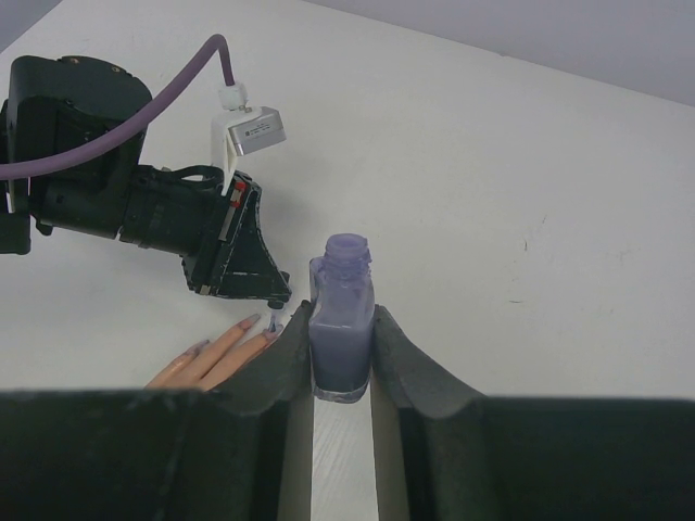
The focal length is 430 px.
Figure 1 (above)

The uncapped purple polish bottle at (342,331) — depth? ~4.7 inches.
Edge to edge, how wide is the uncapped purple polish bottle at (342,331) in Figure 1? ~0.7 inches.
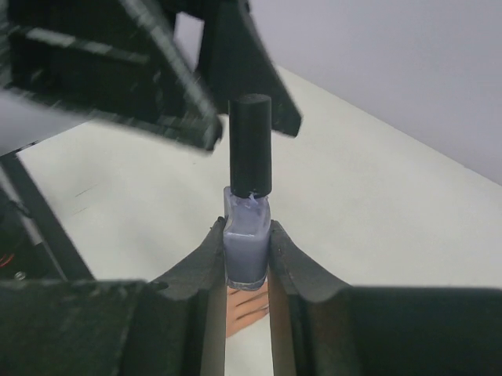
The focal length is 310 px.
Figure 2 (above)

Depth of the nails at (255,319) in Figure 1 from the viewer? ~17.0 inches.
